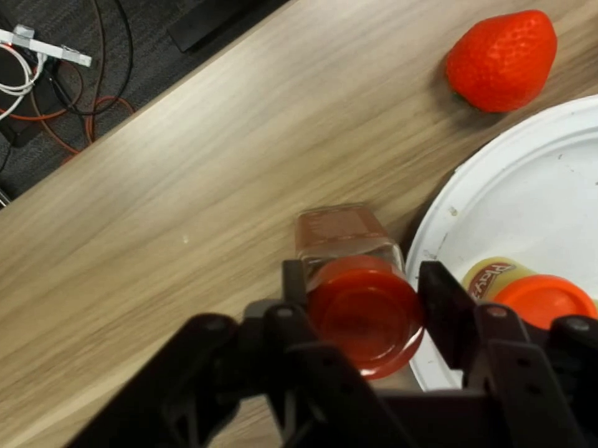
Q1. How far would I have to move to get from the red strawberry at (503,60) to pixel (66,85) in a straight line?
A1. Roughly 1346 mm in a straight line.

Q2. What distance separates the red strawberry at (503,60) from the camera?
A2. It's roughly 201 mm from the lens.

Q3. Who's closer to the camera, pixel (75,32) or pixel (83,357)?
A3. Pixel (83,357).

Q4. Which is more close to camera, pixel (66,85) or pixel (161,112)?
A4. Pixel (161,112) is in front.

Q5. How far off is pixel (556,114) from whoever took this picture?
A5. Roughly 228 mm.

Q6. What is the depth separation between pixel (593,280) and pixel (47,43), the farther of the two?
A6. Close to 945 mm.

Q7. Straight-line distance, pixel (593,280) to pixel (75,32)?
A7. 1363 mm

